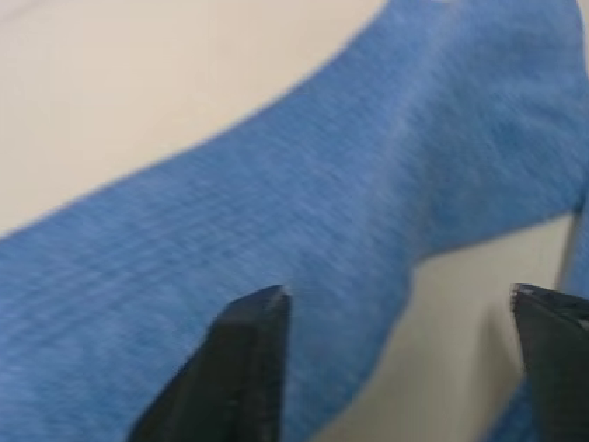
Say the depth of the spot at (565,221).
Approximately 4.7 in.
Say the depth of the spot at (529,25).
Approximately 5.1 in.
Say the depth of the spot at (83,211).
Approximately 5.1 in.
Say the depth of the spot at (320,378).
Approximately 3.9 in.
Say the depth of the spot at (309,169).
Approximately 5.1 in.
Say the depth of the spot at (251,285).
Approximately 4.4 in.
